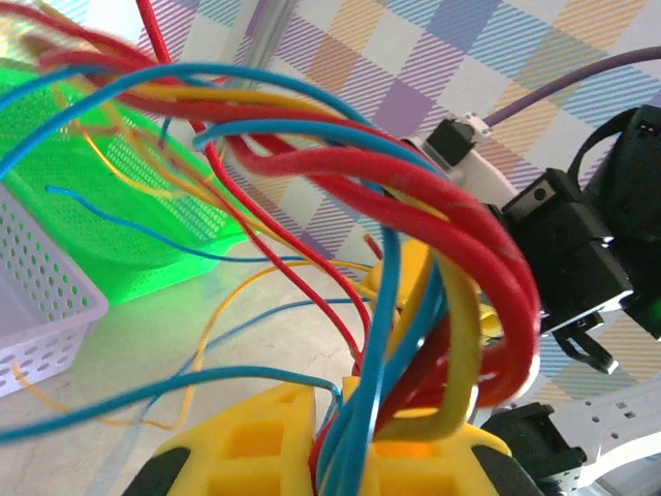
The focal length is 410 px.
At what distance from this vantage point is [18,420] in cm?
29.9

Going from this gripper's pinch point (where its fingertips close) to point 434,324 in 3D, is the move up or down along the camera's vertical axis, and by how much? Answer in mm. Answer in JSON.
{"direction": "up", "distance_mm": 25}

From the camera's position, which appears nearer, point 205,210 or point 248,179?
point 205,210

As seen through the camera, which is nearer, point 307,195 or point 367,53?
point 367,53

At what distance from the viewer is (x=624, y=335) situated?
61.1 cm

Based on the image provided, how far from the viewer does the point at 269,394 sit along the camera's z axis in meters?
0.08

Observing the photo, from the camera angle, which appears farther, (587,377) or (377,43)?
(377,43)

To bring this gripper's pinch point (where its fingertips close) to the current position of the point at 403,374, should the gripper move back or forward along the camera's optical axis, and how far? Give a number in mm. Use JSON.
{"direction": "back", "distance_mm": 36}

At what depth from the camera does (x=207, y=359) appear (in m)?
0.44

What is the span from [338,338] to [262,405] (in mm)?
525

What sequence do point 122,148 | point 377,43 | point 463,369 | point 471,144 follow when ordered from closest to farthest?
point 463,369
point 471,144
point 122,148
point 377,43

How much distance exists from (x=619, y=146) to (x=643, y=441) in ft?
0.94

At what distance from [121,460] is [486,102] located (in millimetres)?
684

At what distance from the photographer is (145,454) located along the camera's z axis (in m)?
0.33

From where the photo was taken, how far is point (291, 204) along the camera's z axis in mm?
877

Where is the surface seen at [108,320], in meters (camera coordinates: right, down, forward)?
(-0.220, 0.073, 0.411)

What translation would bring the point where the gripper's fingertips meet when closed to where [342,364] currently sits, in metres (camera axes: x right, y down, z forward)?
(0.023, 0.120, 0.456)

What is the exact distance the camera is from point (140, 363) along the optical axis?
39.1 cm

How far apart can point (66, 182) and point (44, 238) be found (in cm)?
24.6

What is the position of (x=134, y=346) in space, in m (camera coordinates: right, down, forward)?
(-0.189, 0.097, 0.402)

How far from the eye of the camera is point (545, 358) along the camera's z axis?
669 mm

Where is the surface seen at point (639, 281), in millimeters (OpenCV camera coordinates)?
(178, 18, 226)

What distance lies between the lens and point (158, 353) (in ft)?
1.34

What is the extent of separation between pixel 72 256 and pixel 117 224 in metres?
0.20

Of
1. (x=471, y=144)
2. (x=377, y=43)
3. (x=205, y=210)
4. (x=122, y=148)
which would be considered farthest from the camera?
(x=377, y=43)

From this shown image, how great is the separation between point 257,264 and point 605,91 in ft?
1.89

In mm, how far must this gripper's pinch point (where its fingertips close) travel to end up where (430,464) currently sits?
37
